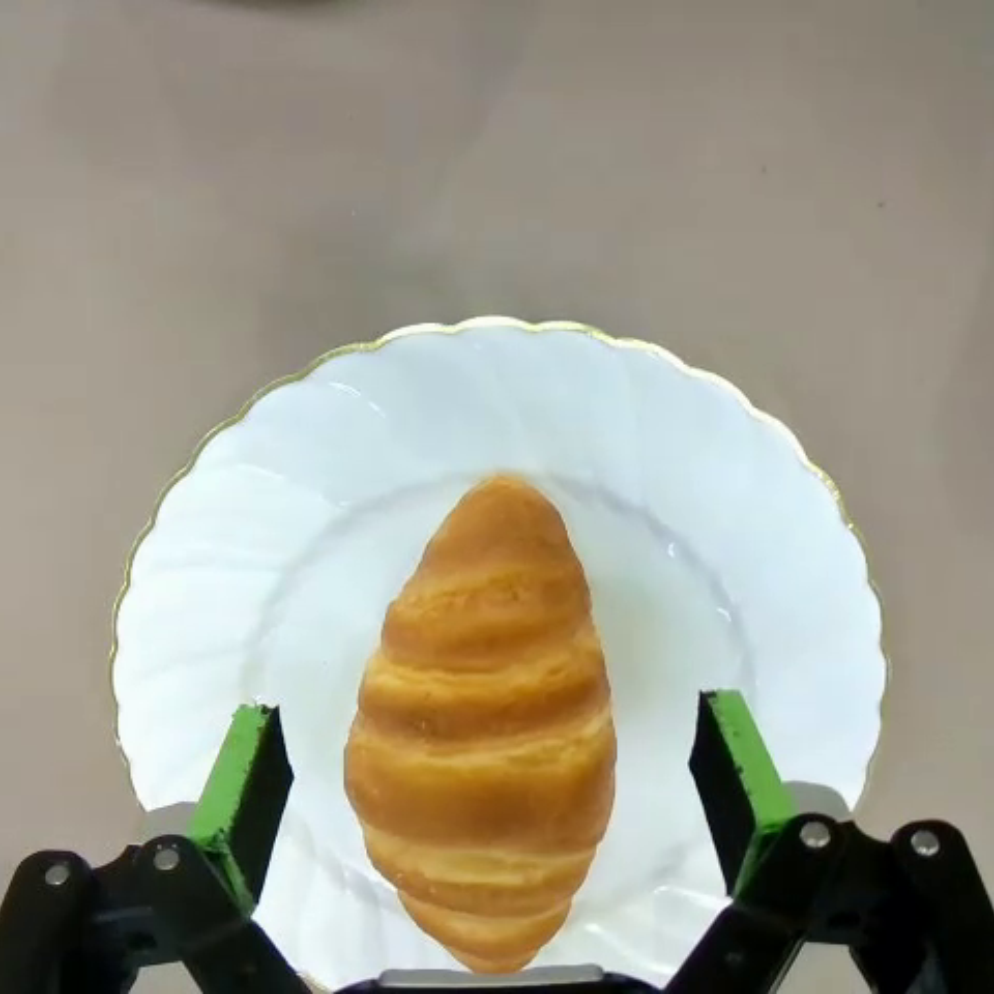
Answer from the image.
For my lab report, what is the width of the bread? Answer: The bread: about 65 millimetres.
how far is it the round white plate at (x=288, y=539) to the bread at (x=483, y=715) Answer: It's about 70 millimetres.
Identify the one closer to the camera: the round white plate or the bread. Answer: The bread is in front.
